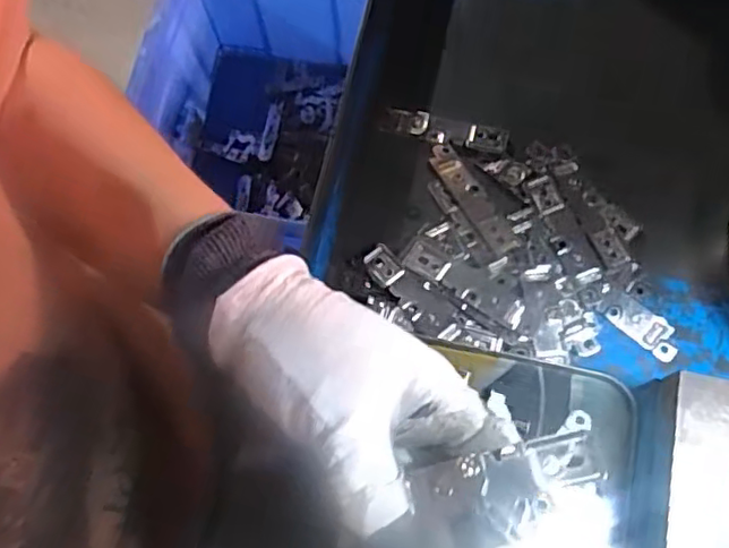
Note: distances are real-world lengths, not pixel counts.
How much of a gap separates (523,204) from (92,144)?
26.0cm

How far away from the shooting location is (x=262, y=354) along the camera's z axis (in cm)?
25.9

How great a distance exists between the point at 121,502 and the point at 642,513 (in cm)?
25.2

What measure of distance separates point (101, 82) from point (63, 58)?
0.86 inches

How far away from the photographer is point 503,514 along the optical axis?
0.25 metres

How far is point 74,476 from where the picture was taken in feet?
0.97

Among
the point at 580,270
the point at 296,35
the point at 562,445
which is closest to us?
the point at 562,445

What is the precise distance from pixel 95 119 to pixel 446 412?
221 mm

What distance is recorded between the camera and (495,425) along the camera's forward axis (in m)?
0.27

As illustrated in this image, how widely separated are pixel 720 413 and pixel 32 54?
0.37 metres

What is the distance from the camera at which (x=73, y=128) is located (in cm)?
32.3

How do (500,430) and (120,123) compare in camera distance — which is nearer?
(500,430)

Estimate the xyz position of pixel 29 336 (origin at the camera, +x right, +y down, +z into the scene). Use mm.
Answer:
(-134, 25, 269)

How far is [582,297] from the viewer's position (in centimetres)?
40.8

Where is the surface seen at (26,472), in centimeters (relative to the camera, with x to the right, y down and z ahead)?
(-13.3, 7.8, 26.5)

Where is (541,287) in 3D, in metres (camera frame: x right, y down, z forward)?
(0.107, 0.008, 0.408)

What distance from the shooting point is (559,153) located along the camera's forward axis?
17.65 inches

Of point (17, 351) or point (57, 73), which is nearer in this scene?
point (17, 351)

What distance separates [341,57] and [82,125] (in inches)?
30.77

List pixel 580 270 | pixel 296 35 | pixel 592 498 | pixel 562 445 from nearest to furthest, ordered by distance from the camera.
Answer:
pixel 562 445 → pixel 592 498 → pixel 580 270 → pixel 296 35

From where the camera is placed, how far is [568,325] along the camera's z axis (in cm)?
40.0

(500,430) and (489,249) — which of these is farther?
(489,249)

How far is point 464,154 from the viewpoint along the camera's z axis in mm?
456
